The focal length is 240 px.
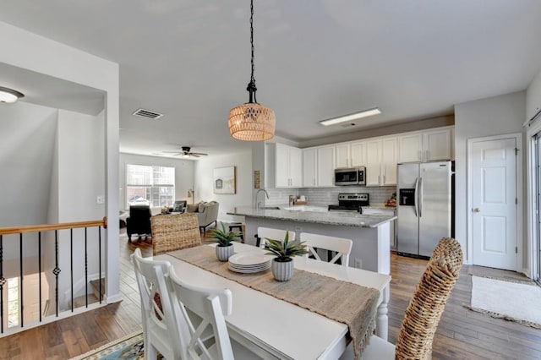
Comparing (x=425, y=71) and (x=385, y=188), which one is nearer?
(x=425, y=71)

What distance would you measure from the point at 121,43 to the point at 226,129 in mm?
3191

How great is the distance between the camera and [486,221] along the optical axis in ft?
12.3

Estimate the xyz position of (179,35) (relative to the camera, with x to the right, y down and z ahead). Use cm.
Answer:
(-82, -131, 219)

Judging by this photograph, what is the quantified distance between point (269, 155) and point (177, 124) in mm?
2117

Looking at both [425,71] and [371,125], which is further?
[371,125]

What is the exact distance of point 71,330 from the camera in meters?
2.24

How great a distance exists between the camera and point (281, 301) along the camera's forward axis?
117 centimetres

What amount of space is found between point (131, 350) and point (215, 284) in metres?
1.25

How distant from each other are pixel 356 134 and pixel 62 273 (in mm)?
6047

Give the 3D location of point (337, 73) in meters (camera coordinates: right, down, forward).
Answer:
(0.80, -1.28, 2.90)

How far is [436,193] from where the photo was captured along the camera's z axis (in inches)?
163

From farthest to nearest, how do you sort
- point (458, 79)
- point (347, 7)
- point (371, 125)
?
point (371, 125)
point (458, 79)
point (347, 7)

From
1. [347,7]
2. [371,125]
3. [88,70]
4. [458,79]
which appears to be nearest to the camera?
[347,7]

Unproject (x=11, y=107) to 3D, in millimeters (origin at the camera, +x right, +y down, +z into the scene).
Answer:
(-3570, -996, 3344)

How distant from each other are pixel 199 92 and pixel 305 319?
326cm

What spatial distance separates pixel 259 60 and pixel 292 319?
8.07 ft

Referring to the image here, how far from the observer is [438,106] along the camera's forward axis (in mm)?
4102

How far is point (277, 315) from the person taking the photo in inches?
41.4

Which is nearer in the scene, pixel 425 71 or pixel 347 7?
pixel 347 7

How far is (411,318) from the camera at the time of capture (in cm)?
87

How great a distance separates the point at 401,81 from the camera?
314cm

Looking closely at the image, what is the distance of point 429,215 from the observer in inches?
165
